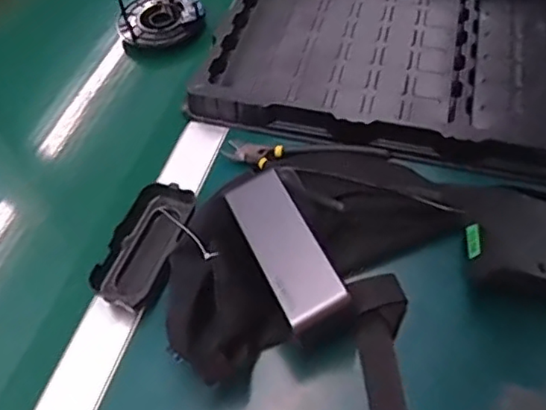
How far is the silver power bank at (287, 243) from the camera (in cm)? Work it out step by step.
Opposite edges: (251, 178), (324, 320)
Actual span ≈ 11.7 cm
Span in the image = sqrt((324 - 251)^2 + (320 - 178)^2) = 160 px
Focal length ≈ 590 px
Distance = focal length * actual span / span in the image = 590 * 11.7 / 160 = 43.1 cm
